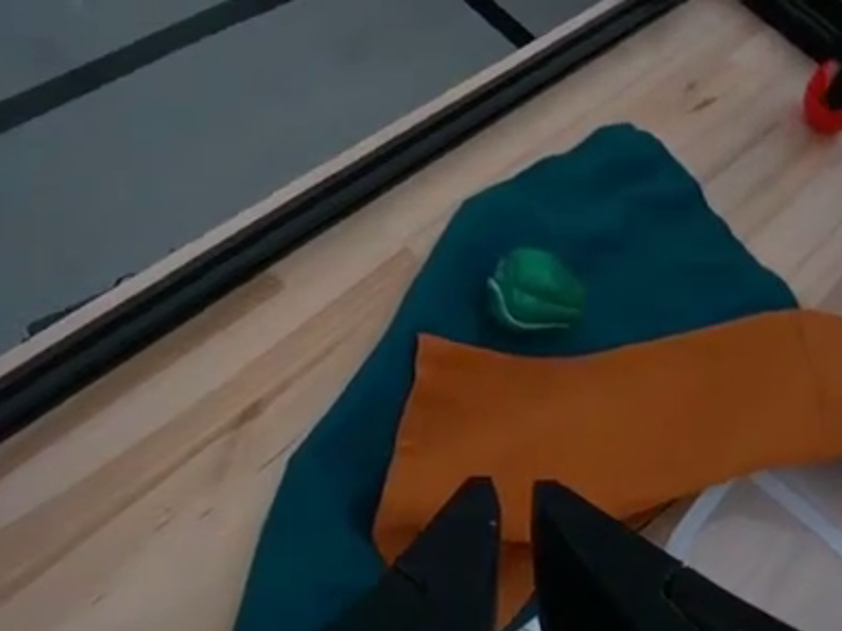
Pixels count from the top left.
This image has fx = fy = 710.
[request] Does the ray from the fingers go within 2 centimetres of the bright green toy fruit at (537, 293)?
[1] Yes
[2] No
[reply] [2]
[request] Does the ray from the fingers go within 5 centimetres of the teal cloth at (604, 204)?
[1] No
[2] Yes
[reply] [1]
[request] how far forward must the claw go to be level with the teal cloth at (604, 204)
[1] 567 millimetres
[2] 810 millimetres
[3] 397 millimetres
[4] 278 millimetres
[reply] [3]
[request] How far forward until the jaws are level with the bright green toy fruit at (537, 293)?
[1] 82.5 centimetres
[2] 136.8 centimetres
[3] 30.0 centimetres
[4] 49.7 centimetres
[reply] [3]
